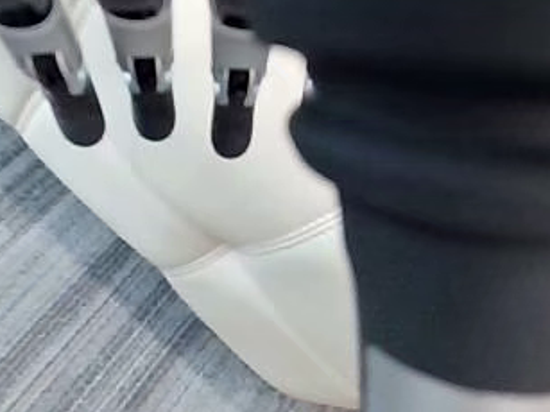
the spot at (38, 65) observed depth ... 0.129 m
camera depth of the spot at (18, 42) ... 0.114 m
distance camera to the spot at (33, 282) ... 0.549 m
